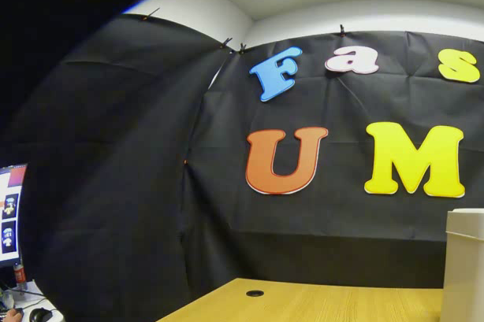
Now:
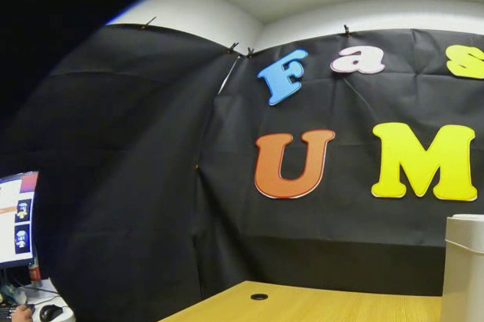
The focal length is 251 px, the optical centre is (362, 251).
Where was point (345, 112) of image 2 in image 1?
[339, 111]
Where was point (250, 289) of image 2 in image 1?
[244, 286]
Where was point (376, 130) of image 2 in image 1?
[369, 128]
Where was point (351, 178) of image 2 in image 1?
[344, 175]
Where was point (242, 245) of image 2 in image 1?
[232, 241]
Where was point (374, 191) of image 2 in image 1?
[367, 188]
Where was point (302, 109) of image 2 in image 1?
[295, 106]
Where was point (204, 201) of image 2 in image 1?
[193, 198]
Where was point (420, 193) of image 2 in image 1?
[411, 190]
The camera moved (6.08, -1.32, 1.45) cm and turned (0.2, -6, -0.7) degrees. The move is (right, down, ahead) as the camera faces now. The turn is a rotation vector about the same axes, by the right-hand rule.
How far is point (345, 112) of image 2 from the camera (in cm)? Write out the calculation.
In image 1: (339, 111)
Lens distortion: too large to triangulate
Depth ≈ 75.2 cm
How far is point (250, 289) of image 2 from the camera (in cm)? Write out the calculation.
In image 1: (244, 286)
Lens distortion: too large to triangulate
Depth ≈ 73.2 cm
